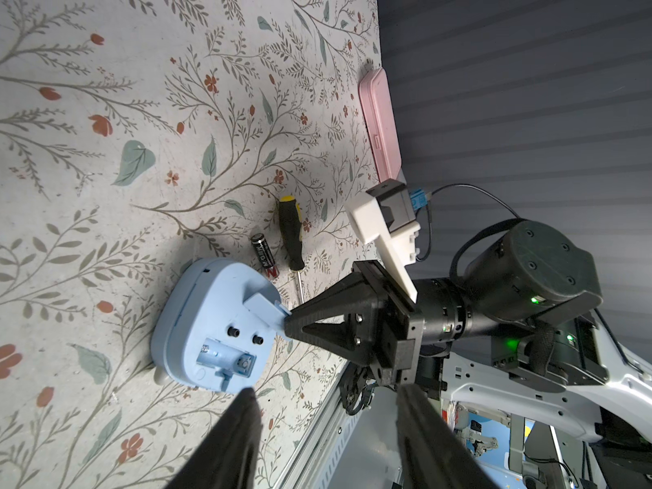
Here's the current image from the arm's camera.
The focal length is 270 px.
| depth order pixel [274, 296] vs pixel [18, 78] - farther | Pixel [274, 296]. |
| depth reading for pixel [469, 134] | 592 mm. |
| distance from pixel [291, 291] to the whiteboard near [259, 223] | Whiteboard not visible. |
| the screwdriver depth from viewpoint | 302 mm. |
